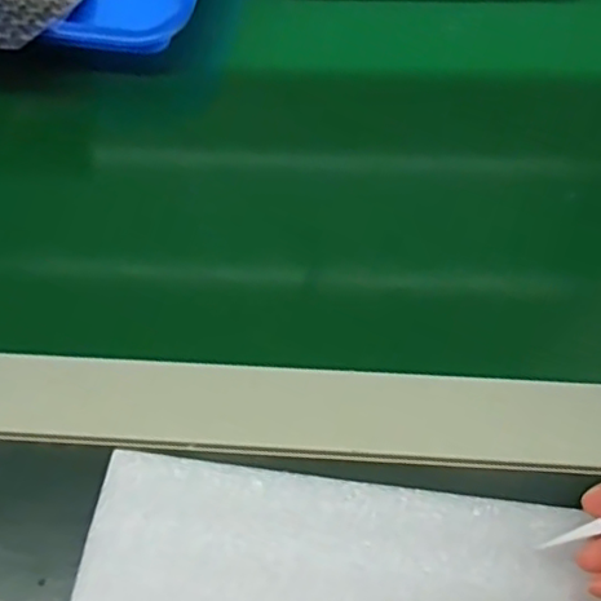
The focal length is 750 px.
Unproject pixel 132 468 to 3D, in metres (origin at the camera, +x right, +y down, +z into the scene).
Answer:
(-0.072, 0.073, 0.321)

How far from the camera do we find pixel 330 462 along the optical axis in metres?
0.323

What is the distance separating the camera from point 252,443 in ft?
1.108

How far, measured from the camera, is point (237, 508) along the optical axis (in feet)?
1.019

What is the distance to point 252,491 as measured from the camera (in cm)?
31.4

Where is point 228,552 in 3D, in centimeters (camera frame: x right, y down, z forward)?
(-2.9, 10.5, 30.1)

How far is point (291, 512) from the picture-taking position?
0.308 m

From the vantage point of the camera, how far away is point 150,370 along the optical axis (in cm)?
35.9

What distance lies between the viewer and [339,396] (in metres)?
0.343

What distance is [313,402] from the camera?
13.50 inches

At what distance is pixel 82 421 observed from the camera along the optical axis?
35.6 cm
